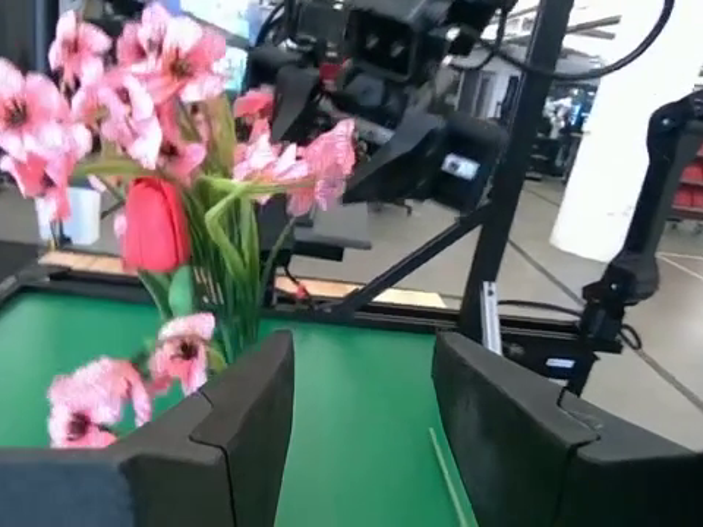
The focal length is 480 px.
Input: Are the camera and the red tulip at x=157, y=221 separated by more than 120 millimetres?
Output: yes
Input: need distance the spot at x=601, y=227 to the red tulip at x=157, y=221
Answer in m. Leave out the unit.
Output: 4.580
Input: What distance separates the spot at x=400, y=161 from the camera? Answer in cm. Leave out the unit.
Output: 30.1
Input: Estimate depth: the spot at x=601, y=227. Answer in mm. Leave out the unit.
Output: 4195
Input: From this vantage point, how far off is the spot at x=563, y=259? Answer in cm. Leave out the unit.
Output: 416.6
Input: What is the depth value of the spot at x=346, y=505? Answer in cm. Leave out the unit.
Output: 43.7
